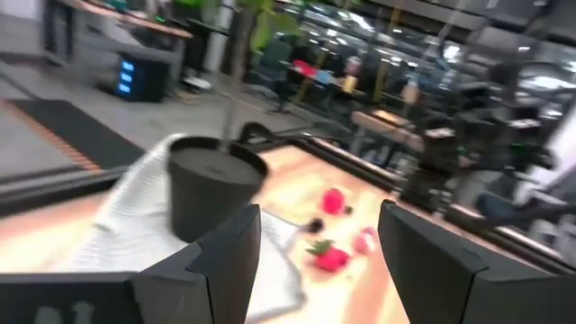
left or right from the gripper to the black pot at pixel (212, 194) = left
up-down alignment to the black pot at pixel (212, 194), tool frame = 7.6 cm down
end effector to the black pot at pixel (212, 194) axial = 17.5 cm
